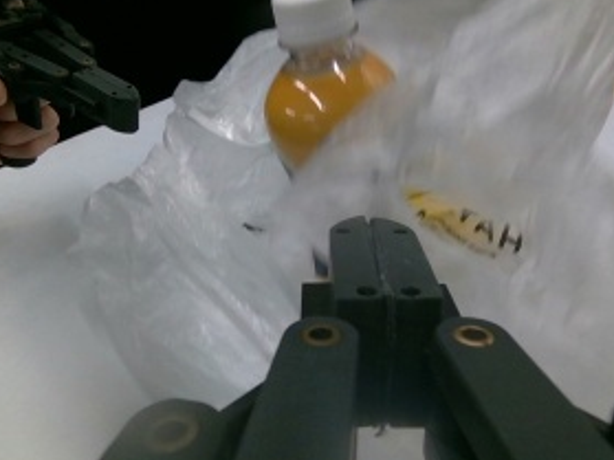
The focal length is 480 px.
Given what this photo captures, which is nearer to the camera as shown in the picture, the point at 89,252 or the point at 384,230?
the point at 384,230

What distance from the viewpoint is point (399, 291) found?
0.271ft

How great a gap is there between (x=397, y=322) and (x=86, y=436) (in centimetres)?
24.0

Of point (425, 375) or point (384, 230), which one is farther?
point (384, 230)

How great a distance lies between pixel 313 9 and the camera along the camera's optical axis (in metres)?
0.171

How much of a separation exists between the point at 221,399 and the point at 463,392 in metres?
0.214

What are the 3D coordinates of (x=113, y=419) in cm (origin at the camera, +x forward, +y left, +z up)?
(26.1, 10.4, -10.2)

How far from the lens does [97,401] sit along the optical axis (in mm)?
273

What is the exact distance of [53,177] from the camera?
1.622 feet

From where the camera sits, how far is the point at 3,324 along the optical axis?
1.120 ft

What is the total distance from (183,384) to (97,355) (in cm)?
7.2

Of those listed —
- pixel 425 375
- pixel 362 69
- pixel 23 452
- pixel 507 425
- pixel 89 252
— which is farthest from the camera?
pixel 89 252

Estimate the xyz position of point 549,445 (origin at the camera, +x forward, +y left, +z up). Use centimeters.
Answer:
(4.9, -2.5, -2.3)

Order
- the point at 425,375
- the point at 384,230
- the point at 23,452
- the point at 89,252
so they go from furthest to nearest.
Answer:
1. the point at 89,252
2. the point at 23,452
3. the point at 384,230
4. the point at 425,375

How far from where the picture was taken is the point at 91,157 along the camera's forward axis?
511 mm

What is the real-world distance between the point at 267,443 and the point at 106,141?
0.539 m

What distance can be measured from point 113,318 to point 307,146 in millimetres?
198

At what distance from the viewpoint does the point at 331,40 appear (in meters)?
0.177

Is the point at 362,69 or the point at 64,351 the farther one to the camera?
the point at 64,351

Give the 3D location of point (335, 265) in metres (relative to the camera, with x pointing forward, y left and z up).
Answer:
(0.093, -0.006, -0.007)

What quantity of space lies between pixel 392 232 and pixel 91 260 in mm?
309

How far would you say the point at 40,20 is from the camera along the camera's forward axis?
302mm

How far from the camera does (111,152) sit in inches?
20.07
